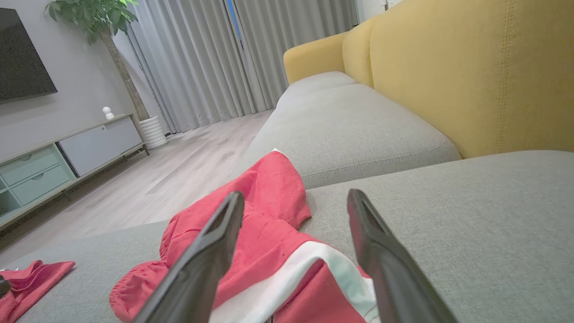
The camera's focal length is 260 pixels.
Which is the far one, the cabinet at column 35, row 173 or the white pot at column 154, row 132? white pot
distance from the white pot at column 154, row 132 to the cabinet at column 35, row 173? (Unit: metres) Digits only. 1.47
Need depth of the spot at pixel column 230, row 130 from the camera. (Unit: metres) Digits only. 3.09
